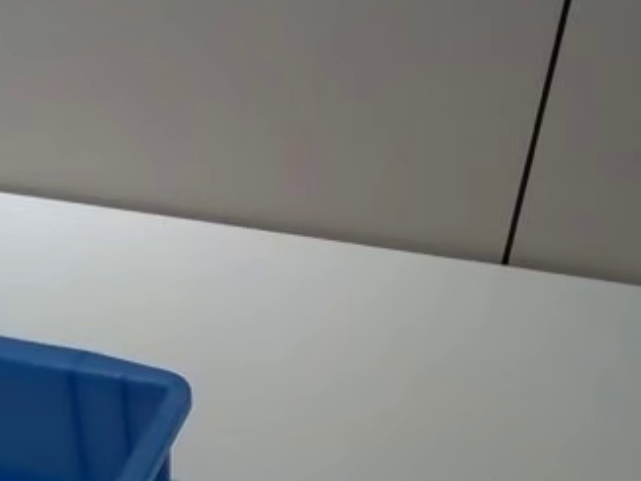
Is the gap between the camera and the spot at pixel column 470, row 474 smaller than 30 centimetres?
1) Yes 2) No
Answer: 2
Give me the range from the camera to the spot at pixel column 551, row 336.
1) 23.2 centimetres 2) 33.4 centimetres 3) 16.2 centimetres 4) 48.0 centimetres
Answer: 4
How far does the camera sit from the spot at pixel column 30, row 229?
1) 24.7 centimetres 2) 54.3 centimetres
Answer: 2
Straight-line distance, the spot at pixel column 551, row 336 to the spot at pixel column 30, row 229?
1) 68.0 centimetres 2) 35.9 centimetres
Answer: 2
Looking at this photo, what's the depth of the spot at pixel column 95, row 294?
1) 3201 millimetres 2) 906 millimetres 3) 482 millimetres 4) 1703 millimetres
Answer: 3
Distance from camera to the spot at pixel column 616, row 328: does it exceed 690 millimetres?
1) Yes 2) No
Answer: 2
